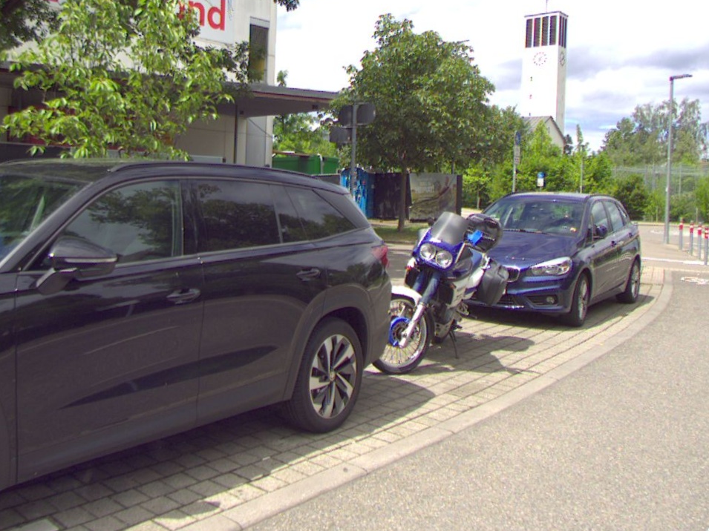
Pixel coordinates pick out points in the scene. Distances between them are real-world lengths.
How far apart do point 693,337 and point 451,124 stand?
46.3 ft

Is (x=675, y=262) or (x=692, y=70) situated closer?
(x=675, y=262)

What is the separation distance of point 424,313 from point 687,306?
20.8 feet

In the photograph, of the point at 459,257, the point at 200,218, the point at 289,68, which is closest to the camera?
the point at 200,218

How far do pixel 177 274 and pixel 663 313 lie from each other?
8559 millimetres

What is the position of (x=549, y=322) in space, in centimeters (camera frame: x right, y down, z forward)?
(225, 62, 935)

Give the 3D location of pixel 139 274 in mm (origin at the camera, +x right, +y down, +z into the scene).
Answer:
(-1011, 47, 3370)

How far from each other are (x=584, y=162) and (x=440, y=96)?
37.6 metres

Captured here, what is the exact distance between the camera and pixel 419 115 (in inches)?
840

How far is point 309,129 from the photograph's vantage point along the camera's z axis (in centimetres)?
4124

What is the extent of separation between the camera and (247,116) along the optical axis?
31.6 metres

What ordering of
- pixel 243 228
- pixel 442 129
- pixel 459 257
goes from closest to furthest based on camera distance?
pixel 243 228 → pixel 459 257 → pixel 442 129

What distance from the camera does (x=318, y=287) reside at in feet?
14.7

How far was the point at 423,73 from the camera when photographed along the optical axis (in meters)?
22.0

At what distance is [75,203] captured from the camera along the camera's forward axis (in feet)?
10.6

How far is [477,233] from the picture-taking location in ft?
21.1

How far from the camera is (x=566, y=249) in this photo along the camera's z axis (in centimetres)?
925

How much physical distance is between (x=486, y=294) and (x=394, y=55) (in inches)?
667

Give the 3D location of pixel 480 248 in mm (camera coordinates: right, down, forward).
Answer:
(1231, -184, 7745)

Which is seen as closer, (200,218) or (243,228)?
(200,218)

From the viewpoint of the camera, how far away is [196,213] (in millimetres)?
3879

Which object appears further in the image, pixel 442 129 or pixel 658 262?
pixel 442 129

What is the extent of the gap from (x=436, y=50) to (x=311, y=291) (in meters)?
20.3
